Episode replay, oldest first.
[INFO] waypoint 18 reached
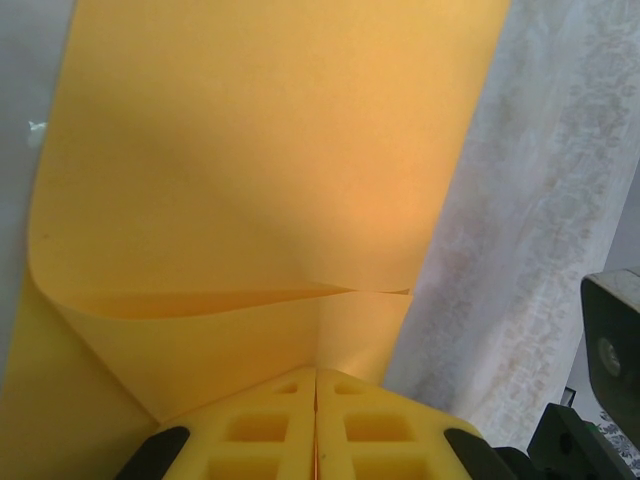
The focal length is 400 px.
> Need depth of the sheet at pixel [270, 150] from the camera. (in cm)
That's 6.7 centimeters.
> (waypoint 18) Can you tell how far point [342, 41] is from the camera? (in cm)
7.2 centimeters, roughly.
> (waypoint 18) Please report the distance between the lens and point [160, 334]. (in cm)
The depth is 6.1 centimeters.
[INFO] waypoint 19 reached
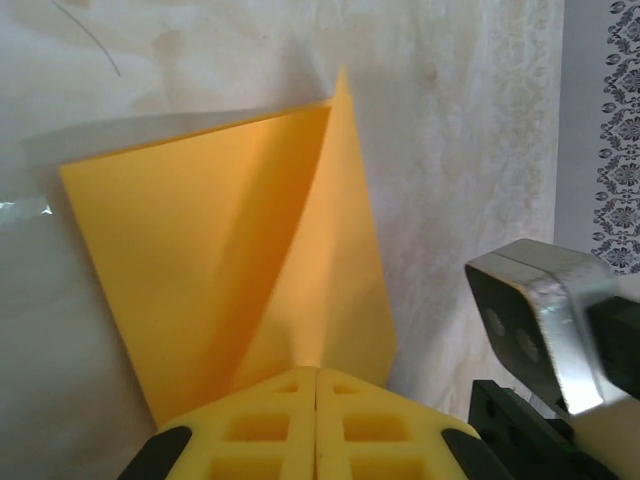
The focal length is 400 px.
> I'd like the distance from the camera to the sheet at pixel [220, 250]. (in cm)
Estimated at 9.4 centimeters.
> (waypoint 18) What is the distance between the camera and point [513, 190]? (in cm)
It's 16.0 centimeters away.
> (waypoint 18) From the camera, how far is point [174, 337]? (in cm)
Around 6.3 centimeters.
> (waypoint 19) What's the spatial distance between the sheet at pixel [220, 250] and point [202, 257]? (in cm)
My estimate is 0.5 centimeters.
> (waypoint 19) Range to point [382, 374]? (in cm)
I'd say 16.3 centimeters.
